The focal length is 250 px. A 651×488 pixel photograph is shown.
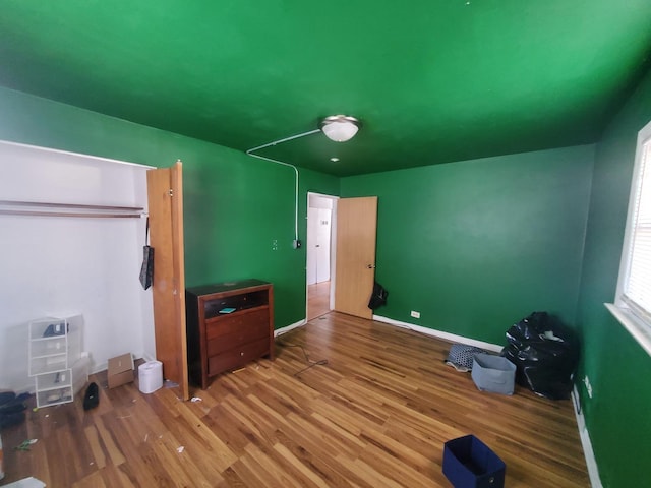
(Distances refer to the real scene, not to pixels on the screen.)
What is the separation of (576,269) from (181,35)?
12.7 ft

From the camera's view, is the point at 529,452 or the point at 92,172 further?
the point at 92,172

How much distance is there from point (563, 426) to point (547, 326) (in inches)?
37.4

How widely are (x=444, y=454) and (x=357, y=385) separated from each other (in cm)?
95

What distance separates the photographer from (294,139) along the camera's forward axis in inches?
97.3

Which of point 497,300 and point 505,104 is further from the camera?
point 497,300

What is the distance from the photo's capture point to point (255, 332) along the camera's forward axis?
264 cm

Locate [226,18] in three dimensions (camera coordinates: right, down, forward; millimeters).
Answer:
(-414, -942, 1028)

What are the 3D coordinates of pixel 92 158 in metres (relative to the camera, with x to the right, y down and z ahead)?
(-1.93, -0.71, 2.04)

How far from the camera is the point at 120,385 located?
2258 millimetres

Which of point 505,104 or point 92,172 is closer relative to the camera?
point 505,104

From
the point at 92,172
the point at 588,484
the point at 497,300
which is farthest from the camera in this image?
the point at 497,300

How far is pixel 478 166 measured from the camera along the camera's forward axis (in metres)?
3.12

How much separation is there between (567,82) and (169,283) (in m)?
3.12

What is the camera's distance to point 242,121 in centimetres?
205

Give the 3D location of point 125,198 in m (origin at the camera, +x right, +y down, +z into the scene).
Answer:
(-1.99, -0.45, 2.45)

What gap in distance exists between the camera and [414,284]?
370 cm

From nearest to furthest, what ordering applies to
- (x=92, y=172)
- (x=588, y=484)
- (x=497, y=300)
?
(x=588, y=484) → (x=92, y=172) → (x=497, y=300)

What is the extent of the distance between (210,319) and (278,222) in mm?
1590

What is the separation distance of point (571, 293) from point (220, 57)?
12.4ft

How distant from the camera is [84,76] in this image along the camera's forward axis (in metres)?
1.48

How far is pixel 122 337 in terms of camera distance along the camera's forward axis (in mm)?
2520

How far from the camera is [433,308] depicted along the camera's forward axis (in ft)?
11.6
